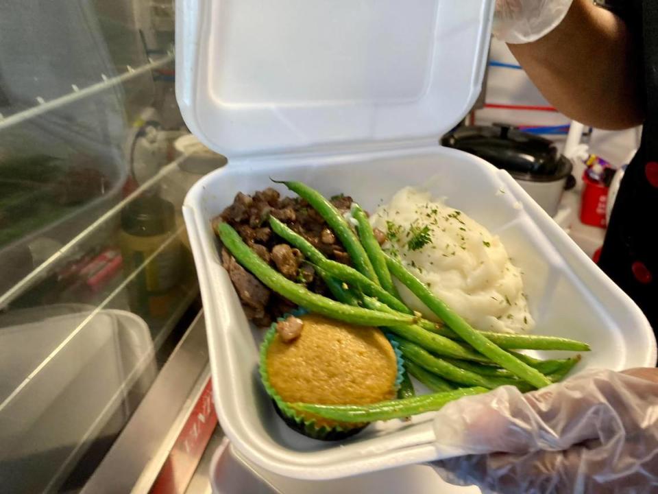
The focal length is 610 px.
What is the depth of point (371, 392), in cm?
28.0
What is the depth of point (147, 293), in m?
0.352
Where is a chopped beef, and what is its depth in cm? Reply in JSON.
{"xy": [277, 248], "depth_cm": 32.3}
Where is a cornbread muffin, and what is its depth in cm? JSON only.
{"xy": [328, 369], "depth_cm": 28.1}
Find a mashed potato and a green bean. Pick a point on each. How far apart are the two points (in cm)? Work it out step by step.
Mashed potato: pixel (455, 261), depth ≈ 33.1 cm
Green bean: pixel (301, 290), depth ≈ 30.6 cm
Offset in the image plane ≈ 8.4 cm
Depth offset = 33.1 - 30.6 = 2.5 cm
Total distance = √(offset in the image plane² + depth offset²) = √(8.4² + 2.5²) = 8.8 cm
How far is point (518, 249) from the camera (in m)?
0.347
